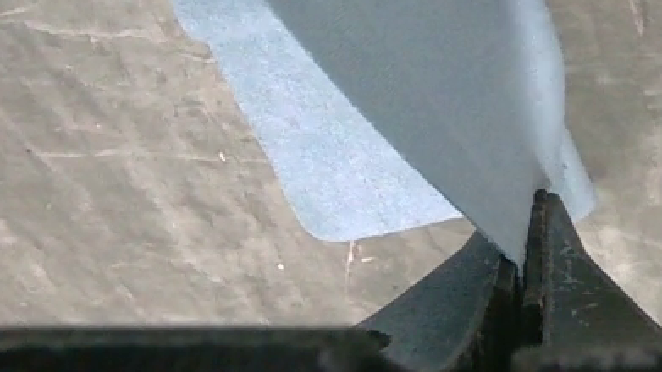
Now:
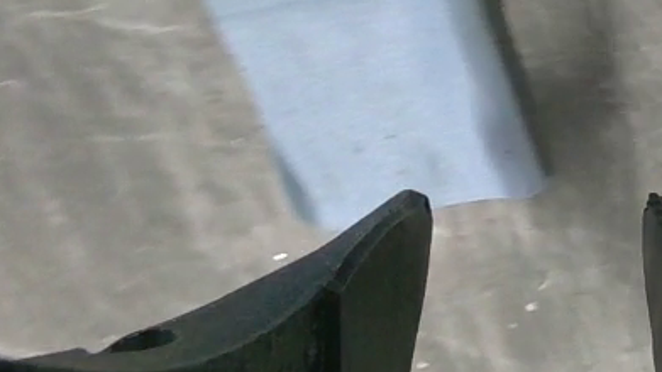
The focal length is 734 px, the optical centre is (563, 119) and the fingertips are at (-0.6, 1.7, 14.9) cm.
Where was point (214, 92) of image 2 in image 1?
[188, 103]
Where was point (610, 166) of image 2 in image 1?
[649, 171]
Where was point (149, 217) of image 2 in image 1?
[122, 233]
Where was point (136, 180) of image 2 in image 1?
[100, 197]
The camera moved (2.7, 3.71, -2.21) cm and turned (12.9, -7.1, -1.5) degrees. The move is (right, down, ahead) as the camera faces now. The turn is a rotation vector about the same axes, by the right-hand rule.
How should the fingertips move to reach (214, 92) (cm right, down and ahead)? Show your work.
Same point in image 1: (188, 103)
Lens distortion: small
Corrected for the turn = (188, 103) rotated by (-12.9, 7.1, 1.5) degrees = (289, 258)
Parallax in y = 258 - 92 = 166 px
Pixels from centre = 258 - 119 = 139 px
Depth = (focal length * move down - pixels from centre * move ahead) / parallax = (734 * 3.71 - 139 * (-2.21)) / 166 = (2723.14 - (-307.19)) / 166 = 3030.33 / 166 = 18.3 cm
Right of the camera = (x - centre x) * depth / focal length = (214 - 563) * 18.3 / 734 = -8.7 cm
Down from the camera = (y - centre y) * depth / focal length = (92 - 119) * 18.3 / 734 = -0.7 cm
Offset = (right, down, depth) - fingertips = (-8.7, -0.7, 18.3) - (-0.6, 1.7, 14.9) = (-8.1, -2.4, 3.4) cm
Between the fingers? no
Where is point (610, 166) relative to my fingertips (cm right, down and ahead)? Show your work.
Same point in image 1: (649, 171)
Lens distortion: small
Corrected for the turn = (649, 171) rotated by (-12.9, 7.1, 1.5) degrees = (746, 350)
Parallax in y = 350 - 166 = 184 px
Pixels from centre = 350 - 119 = 231 px
Depth = (focal length * move down - pixels from centre * move ahead) / parallax = (734 * 3.71 - 231 * (-2.21)) / 184 = (2723.14 - (-510.51)) / 184 = 3233.65 / 184 = 17.6 cm
Right of the camera = (x - centre x) * depth / focal length = (610 - 563) * 17.6 / 734 = 1.1 cm
Down from the camera = (y - centre y) * depth / focal length = (166 - 119) * 17.6 / 734 = 1.1 cm
Offset = (right, down, depth) - fingertips = (1.1, 1.1, 17.6) - (-0.6, 1.7, 14.9) = (1.7, -0.6, 2.7) cm
Between the fingers? no
